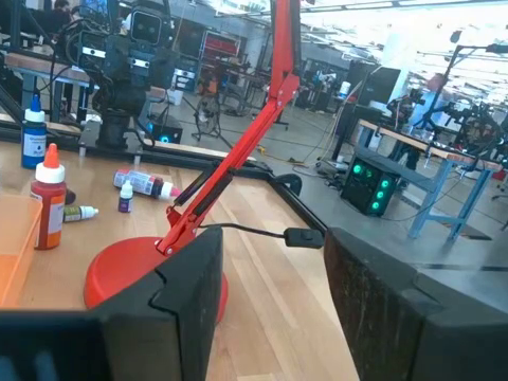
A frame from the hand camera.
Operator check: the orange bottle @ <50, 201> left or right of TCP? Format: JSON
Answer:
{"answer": "left"}
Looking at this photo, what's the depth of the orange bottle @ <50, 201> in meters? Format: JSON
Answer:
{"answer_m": 0.364}
